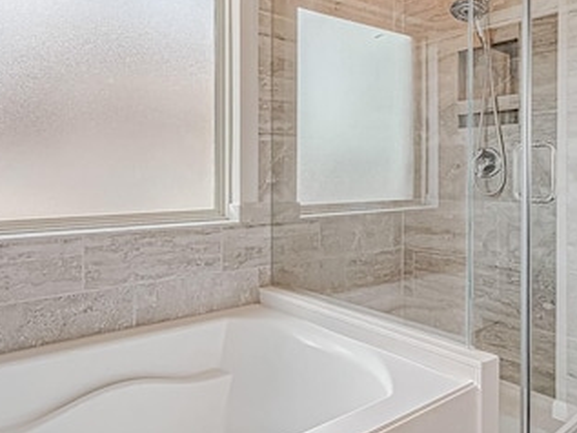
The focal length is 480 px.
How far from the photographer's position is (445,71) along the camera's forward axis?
2.21 m

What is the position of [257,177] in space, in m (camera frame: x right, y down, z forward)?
(-0.15, -0.19, 2.20)

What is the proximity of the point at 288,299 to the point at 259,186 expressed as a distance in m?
0.52

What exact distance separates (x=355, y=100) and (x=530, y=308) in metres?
1.18

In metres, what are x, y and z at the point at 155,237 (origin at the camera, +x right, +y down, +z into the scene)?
(-0.53, 0.08, 1.85)

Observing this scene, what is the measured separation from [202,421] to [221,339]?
0.29m

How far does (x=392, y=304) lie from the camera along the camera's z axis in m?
2.22

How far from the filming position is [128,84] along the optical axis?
6.03ft

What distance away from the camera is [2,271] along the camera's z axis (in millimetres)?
1520

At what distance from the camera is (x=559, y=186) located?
218 cm

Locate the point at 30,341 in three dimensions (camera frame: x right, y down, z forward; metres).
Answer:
(-0.87, 0.41, 1.60)

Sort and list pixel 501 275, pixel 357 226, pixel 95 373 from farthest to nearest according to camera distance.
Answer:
pixel 357 226
pixel 501 275
pixel 95 373

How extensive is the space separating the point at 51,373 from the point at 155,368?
36 centimetres

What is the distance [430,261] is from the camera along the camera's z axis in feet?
7.41

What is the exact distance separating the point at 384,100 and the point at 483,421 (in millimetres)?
1490

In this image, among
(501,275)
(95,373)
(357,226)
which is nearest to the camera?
(95,373)

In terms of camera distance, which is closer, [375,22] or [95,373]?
[95,373]

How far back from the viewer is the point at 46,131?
1.65 m

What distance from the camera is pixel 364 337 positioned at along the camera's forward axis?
1.73 meters

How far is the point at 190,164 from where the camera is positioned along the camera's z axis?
2057mm

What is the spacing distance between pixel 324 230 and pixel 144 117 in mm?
993

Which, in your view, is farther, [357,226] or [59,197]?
[357,226]

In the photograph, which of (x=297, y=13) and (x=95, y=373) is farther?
(x=297, y=13)
